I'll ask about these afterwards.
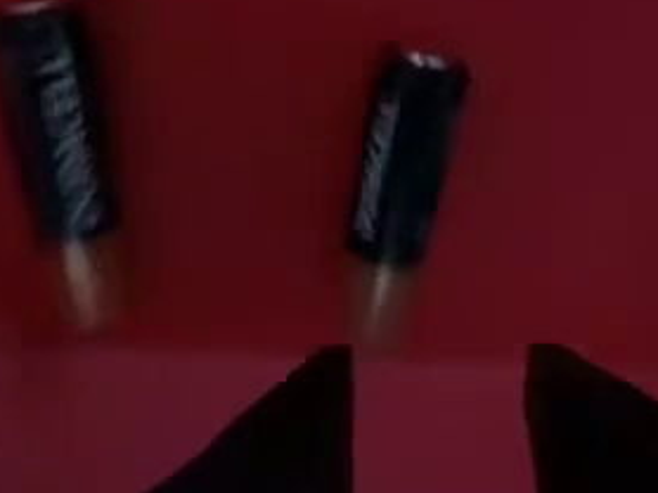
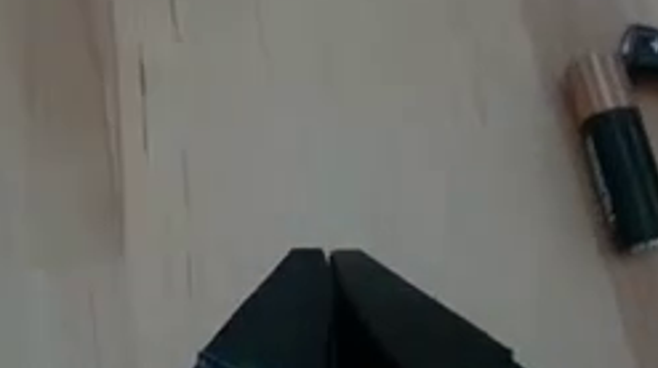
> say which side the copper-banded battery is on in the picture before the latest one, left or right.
left
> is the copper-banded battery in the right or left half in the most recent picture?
right
